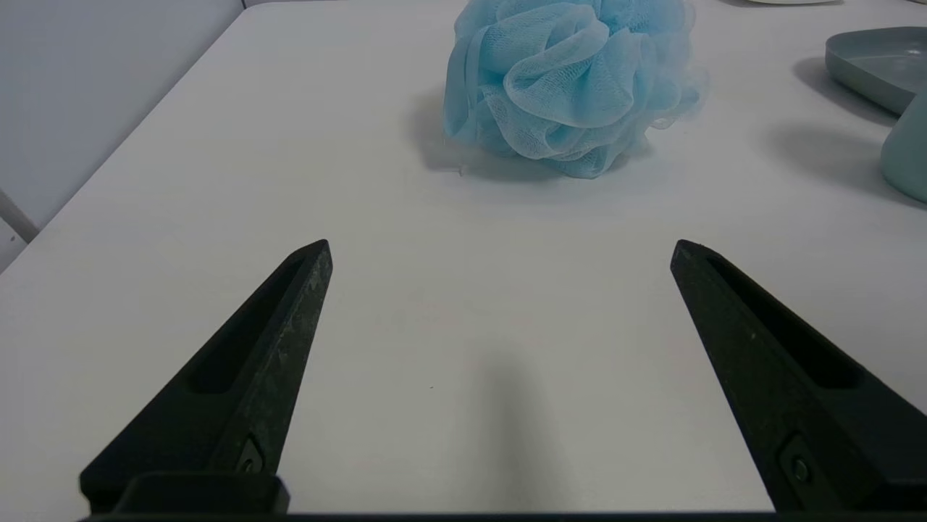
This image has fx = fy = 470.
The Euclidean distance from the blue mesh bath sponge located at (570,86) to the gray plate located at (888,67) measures 33.6 cm.
